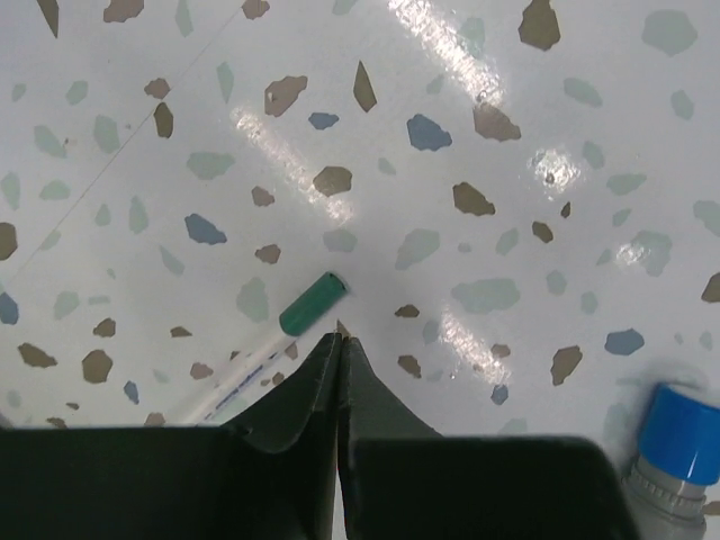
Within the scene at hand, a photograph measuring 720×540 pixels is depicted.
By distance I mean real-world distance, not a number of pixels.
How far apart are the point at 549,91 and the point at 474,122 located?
0.03 m

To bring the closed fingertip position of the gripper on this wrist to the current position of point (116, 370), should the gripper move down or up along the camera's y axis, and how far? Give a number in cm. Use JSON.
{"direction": "down", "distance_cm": 2.2}

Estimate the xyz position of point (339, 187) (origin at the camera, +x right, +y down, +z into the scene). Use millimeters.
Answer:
(-12, -36, 181)

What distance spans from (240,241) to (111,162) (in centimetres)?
6.4

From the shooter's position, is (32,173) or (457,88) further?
(32,173)

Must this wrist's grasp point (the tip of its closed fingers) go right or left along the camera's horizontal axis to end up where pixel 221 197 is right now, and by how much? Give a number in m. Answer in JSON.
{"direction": "left", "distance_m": 0.054}

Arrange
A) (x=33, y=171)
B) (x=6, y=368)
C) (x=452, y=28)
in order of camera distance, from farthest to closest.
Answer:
(x=6, y=368), (x=33, y=171), (x=452, y=28)

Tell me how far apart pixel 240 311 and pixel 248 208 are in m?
0.05

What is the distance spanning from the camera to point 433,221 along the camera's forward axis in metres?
0.18

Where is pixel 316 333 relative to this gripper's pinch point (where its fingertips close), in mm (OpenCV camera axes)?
(-14, 2, 48)

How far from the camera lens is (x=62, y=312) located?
0.20m

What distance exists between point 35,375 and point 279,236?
143 millimetres

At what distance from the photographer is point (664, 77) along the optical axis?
0.535ft

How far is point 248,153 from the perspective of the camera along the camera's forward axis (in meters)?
0.18

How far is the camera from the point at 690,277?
0.18m

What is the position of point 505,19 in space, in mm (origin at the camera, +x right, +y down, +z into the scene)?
(52, -95, 163)

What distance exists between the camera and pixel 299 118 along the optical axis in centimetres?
17.7

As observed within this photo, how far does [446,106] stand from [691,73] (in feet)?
0.30

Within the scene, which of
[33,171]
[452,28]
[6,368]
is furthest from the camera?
[6,368]

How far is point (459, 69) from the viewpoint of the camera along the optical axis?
0.17 m

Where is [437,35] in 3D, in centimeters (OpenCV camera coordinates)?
(2.7, -9.1, 16.6)

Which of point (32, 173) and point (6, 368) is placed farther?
point (6, 368)

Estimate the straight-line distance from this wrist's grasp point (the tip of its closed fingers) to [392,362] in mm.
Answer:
54

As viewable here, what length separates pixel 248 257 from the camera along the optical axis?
0.626 ft

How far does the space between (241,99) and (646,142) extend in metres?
0.16

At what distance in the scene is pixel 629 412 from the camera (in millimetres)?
192
